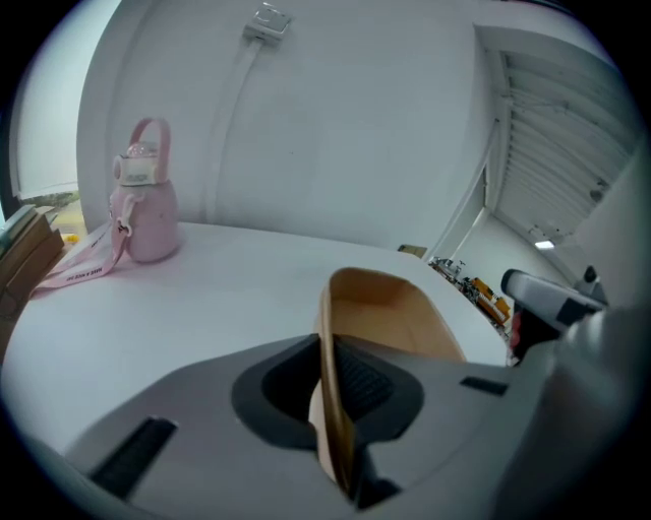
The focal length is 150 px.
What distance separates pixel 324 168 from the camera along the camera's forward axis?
421 mm

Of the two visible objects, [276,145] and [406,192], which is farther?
[406,192]

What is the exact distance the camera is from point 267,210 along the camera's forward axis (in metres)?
0.415

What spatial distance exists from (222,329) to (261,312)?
56mm

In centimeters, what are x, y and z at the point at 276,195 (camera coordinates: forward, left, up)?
(40.2, 13.6, 18.2)

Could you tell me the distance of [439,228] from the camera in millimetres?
1290

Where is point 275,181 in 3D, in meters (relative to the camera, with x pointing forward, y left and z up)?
(0.378, 0.133, 0.213)

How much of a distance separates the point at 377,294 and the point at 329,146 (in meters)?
0.428

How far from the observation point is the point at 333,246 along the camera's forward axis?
452 mm

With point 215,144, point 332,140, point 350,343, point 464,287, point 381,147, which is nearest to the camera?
point 350,343

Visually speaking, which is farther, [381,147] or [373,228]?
[373,228]

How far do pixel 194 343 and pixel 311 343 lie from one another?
0.138 m

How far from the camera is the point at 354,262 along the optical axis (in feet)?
1.347

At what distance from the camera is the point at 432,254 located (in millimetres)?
1651

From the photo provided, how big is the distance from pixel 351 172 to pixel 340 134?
0.129m

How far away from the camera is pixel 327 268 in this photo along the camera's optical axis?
33.9 cm

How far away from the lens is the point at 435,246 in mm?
1539
